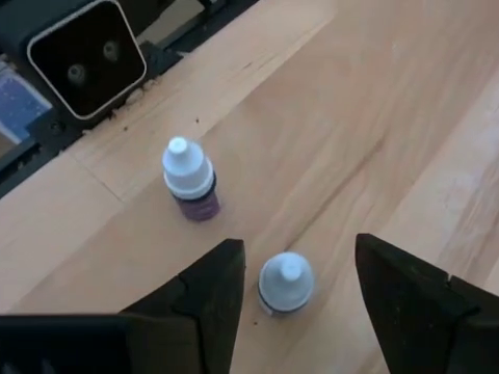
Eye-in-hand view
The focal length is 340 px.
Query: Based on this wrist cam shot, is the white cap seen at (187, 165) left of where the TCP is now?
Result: Yep
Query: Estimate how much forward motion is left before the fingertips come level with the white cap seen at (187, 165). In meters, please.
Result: It's 0.012 m.
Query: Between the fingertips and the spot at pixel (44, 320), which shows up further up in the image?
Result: In the image, the fingertips appear further up.
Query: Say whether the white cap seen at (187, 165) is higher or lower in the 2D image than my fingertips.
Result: In the 2D image, the white cap seen at (187, 165) appears higher than the fingertips.
